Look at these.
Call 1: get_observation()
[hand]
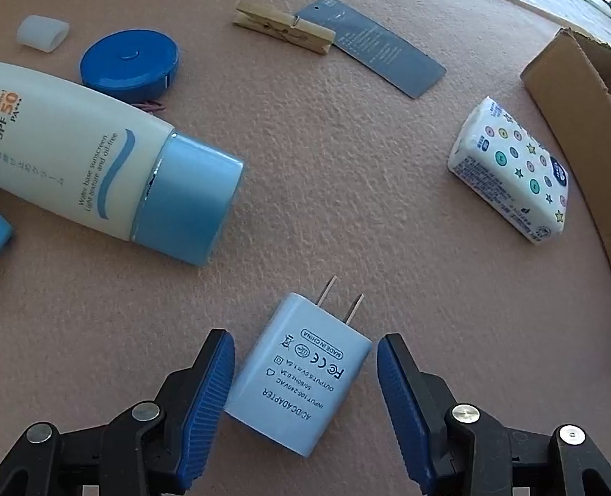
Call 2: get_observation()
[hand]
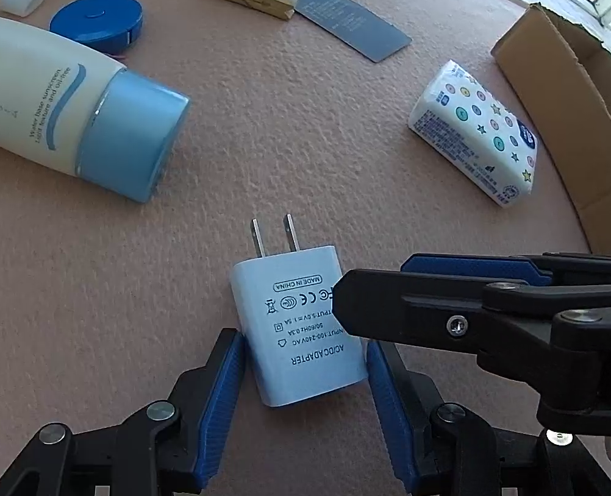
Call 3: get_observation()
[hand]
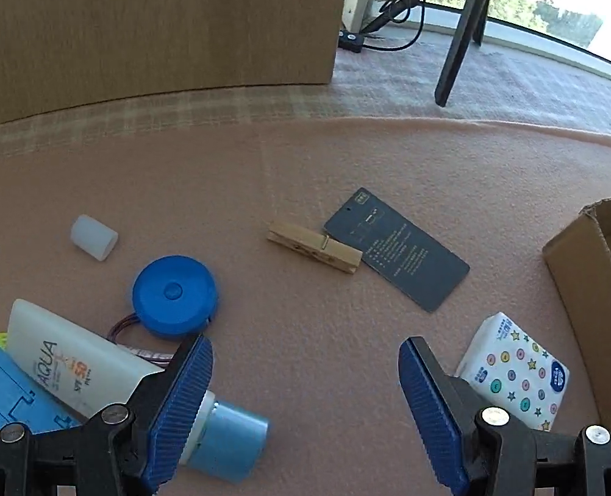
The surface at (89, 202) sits 22.7 cm from the camera.
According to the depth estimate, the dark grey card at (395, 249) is 24.3 cm from the camera.
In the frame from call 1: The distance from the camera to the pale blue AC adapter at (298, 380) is 11.5 cm.
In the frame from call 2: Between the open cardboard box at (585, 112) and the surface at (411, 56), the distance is 12.7 cm.
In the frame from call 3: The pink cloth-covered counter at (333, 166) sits 27.0 cm from the camera.
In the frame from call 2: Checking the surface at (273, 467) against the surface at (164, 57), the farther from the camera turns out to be the surface at (164, 57).
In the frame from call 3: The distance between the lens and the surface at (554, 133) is 35.0 cm.
